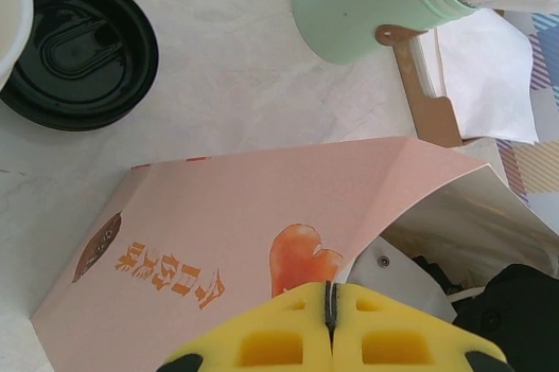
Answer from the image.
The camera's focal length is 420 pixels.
### which way does the paper bag located at (198,238) move in the image to get to the black lid located at (85,68), up or down?
[A] down
[B] up
B

### camera fixed. does the black lid located at (85,68) move left or right to get centred horizontally?
[A] right
[B] left
A

### Horizontally speaking, would a leftward step take the gripper away from the paper bag located at (198,238)?
[A] Yes
[B] No
B

### does moving the black lid located at (85,68) to the paper bag located at (198,238) mean bringing it closer to the camera or farther from the camera?
[A] closer
[B] farther
A

